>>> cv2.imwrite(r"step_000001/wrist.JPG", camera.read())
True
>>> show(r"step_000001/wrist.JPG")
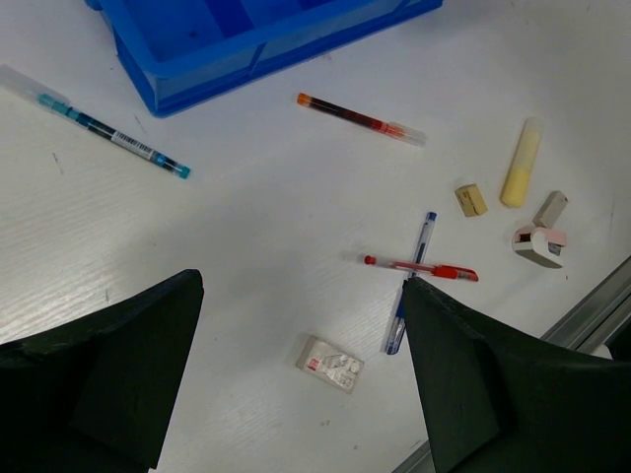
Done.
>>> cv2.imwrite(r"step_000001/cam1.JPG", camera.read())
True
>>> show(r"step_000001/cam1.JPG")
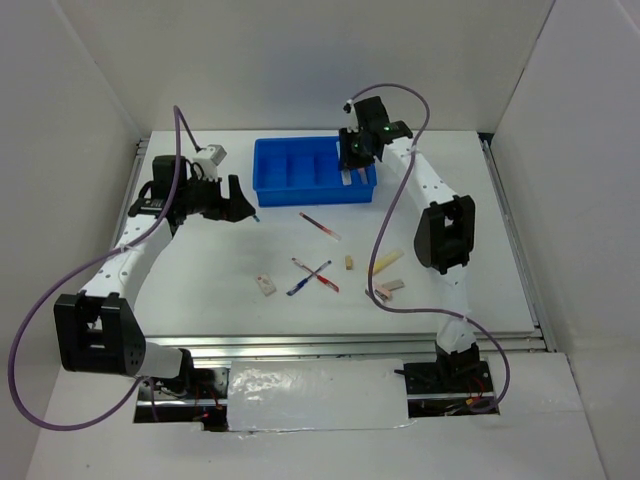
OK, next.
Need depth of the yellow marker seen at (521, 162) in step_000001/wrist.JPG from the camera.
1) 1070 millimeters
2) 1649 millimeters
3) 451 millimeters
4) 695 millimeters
3
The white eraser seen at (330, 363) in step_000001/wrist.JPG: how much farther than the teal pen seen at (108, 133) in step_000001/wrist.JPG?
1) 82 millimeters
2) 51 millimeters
2
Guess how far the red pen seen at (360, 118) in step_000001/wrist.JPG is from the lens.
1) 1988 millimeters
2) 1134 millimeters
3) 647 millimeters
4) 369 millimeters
4
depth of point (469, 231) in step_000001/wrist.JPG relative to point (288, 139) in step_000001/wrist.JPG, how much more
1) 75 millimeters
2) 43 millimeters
1
